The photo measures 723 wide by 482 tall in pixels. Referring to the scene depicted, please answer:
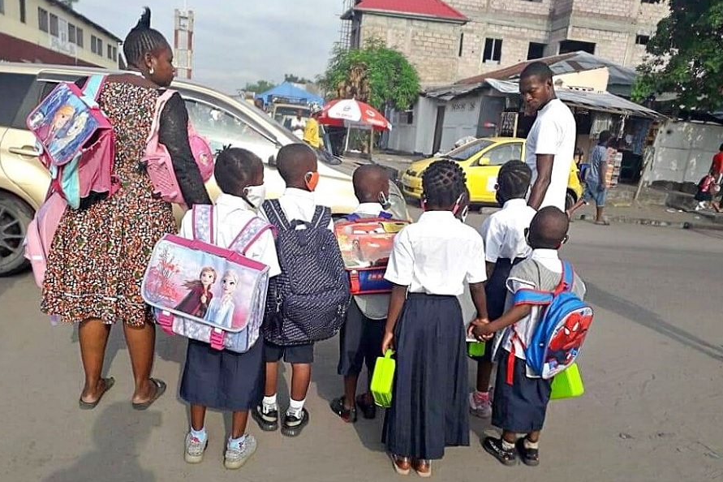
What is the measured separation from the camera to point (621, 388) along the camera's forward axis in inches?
145

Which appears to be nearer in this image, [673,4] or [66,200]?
[66,200]

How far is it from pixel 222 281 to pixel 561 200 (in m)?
2.21

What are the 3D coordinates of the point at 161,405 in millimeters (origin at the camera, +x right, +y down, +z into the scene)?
(-1104, 909, 3048)

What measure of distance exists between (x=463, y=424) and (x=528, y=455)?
0.48 m

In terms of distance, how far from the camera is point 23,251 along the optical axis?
4.81 meters

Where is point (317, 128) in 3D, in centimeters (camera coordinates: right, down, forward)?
(-104, -265, 1302)

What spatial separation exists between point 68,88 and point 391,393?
202cm

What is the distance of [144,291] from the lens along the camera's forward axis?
2.38 meters

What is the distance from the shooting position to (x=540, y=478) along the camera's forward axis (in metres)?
2.67

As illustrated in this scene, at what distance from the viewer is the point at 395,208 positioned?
15.9 ft

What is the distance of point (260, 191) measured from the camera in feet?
8.45

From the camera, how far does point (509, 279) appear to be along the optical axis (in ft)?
8.25

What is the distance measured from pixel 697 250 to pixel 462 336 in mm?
8121

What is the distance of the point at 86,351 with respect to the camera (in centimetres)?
282

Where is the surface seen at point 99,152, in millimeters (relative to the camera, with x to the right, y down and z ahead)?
(-1184, -398, 2489)

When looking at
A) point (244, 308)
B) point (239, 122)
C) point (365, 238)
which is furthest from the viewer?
point (239, 122)

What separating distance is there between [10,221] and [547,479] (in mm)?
4645

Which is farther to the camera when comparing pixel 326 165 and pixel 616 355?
pixel 326 165

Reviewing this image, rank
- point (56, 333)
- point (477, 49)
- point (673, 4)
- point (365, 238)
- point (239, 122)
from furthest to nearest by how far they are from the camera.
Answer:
point (477, 49) > point (673, 4) > point (239, 122) > point (56, 333) > point (365, 238)

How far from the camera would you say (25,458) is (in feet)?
8.20

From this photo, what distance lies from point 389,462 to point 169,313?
4.20 feet
